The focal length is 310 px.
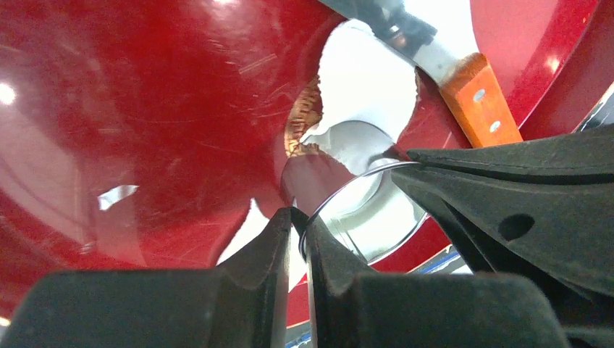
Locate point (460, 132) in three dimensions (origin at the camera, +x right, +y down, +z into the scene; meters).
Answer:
(0.092, -0.026, 0.181)

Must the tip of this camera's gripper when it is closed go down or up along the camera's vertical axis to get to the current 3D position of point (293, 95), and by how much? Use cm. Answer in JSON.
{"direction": "up", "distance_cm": 4.9}

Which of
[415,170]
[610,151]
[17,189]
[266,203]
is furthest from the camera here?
[266,203]

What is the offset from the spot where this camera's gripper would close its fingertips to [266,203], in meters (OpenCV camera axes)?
(-0.015, -0.005, 0.007)

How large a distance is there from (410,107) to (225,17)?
9.2 cm

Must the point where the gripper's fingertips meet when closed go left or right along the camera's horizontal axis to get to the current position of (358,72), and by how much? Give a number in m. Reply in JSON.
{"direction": "right", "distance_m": 0.025}

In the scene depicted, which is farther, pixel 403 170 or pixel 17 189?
pixel 403 170

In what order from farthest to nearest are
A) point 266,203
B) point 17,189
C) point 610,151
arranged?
point 266,203 > point 17,189 > point 610,151

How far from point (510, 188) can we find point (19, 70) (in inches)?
5.33

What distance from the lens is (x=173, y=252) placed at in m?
0.15

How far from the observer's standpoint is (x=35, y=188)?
0.337 ft

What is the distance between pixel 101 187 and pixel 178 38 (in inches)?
2.43

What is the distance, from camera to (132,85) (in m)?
0.09

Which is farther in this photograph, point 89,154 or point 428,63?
point 428,63

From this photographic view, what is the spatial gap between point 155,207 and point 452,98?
139 millimetres

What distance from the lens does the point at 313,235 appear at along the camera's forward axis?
0.348 feet

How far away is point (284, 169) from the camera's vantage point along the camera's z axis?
14.5 cm

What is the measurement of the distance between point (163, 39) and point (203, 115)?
1.12 inches

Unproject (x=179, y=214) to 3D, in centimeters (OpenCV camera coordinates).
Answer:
(-5.4, 1.6, 13.8)

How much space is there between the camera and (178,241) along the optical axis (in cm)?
14.9

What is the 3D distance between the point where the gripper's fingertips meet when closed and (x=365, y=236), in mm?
42

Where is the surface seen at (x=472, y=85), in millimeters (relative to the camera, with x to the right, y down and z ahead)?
(76, -41, 139)

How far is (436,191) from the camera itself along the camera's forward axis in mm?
116

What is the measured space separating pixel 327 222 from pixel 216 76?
0.310 feet

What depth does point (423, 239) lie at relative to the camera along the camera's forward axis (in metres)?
0.22

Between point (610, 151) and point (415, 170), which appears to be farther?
point (415, 170)

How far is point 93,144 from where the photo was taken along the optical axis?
0.10m
